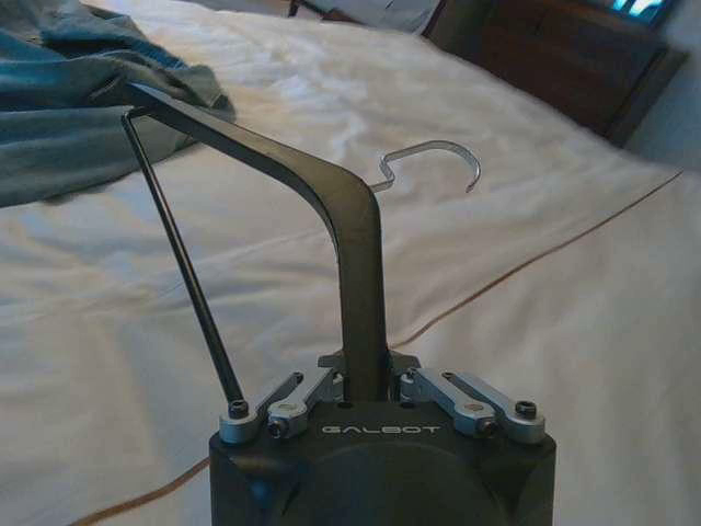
Am I right that the surface at [654, 109] is closer to the camera than the surface at [547, 395], or not?
Answer:
no
Which is farther out, the surface at [490, 135] or the surface at [564, 49]?
Answer:
surface at [564, 49]
The surface at [490, 135] to the surface at [650, 153], how far, in cm? Digits only.
Answer:
243.0
What's the depth of the surface at [650, 153] in this frame, in cm? Digits only.
Answer:
280.2
what depth is the surface at [514, 369] at
I need it in cm. Digits only.
Answer:
35.2
Give the depth of the surface at [206, 390] relative to the camera. I need it in cm. Digits only.
Answer:
31.1
